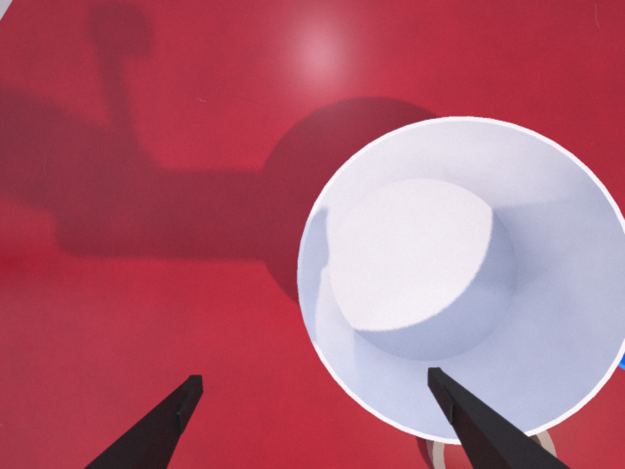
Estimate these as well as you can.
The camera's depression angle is 82°.
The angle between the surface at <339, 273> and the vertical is 90°.
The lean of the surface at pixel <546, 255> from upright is 8°.
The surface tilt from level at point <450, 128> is 89°.
